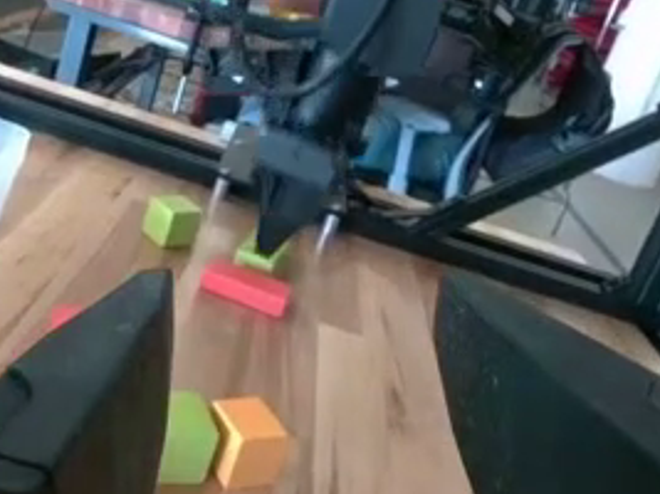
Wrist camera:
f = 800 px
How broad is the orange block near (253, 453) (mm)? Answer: 33 millimeters
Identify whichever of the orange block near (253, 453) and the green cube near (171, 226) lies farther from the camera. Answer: The green cube
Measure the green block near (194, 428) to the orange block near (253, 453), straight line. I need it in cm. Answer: 3.2 centimeters
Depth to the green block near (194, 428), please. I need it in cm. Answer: 36.2 centimeters
